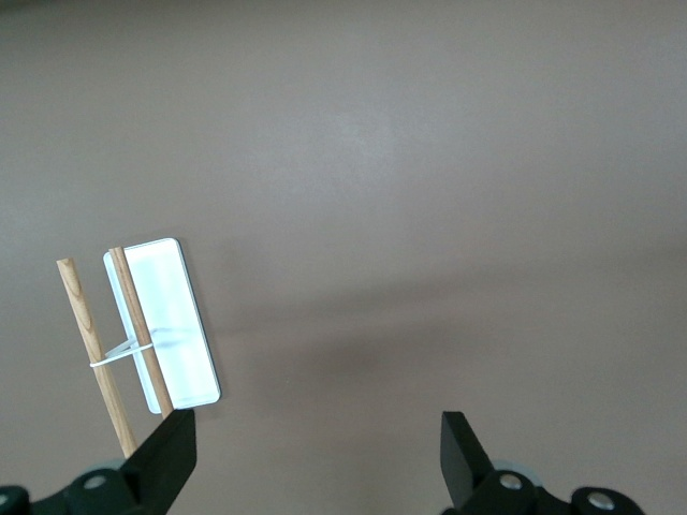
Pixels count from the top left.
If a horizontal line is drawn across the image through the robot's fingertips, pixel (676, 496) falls below it.
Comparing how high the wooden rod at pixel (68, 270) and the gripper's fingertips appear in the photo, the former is higher.
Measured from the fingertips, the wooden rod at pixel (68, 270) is 40.2 centimeters away.
